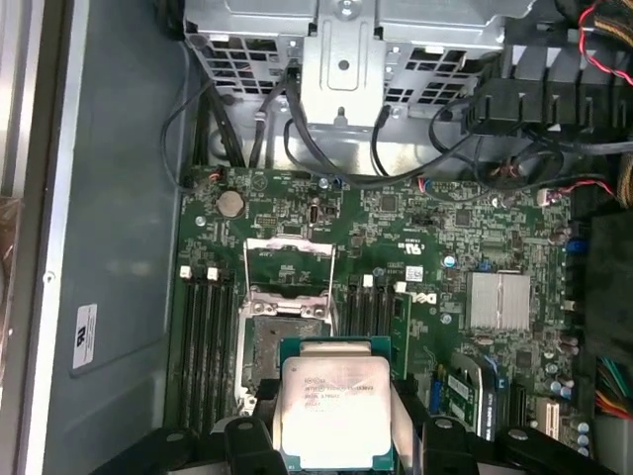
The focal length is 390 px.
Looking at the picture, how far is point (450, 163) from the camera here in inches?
12.54

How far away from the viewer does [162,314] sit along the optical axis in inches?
11.43

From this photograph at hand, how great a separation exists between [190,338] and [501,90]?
27.4 centimetres

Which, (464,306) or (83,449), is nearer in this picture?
(83,449)

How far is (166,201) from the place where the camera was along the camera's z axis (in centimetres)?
28.7

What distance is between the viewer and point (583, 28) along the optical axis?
223 mm

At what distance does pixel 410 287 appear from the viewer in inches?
11.92

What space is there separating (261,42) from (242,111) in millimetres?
93

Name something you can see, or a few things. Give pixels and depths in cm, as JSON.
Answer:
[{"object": "cpu cover", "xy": [288, 243], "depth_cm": 30.4}, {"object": "silver heat sink", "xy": [498, 301], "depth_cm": 29.1}]

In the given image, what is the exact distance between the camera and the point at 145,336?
0.870ft

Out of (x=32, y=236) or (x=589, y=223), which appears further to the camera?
(x=589, y=223)

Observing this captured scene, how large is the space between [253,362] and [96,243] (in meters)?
0.15

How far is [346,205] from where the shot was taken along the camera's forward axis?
1.008 feet

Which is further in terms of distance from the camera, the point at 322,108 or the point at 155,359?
the point at 155,359

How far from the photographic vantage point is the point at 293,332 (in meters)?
0.30

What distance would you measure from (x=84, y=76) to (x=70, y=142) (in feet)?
0.13

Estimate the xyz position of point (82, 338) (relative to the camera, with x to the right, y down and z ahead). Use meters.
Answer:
(-0.115, 0.048, 0.193)

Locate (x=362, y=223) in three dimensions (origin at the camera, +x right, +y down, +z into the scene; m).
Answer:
(0.038, -0.015, 0.306)
